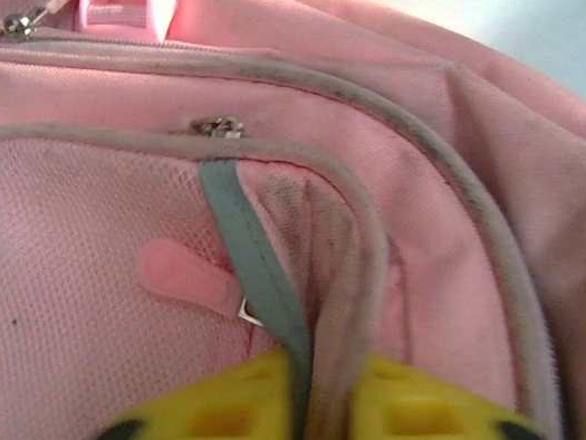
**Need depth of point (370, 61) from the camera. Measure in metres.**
0.119

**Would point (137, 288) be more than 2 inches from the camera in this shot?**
Yes

